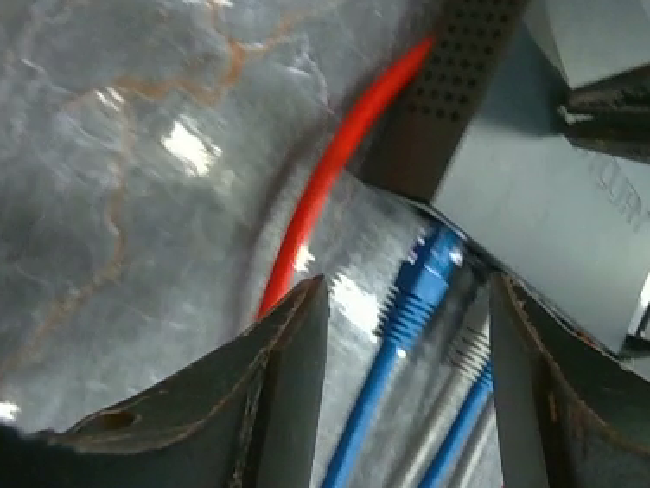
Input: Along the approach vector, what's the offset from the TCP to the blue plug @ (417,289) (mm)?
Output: 19
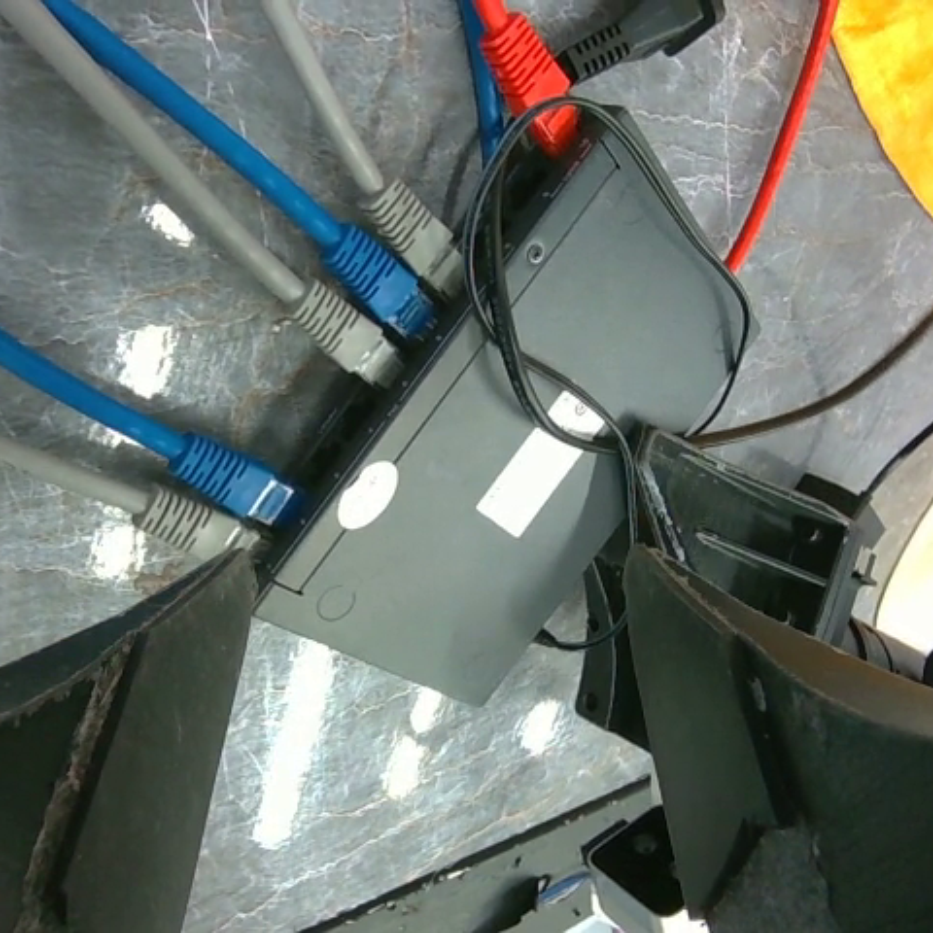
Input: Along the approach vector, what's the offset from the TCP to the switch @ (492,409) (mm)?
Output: 62
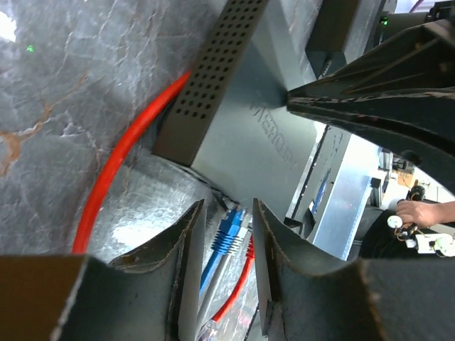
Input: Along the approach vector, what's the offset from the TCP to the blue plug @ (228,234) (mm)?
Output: 6
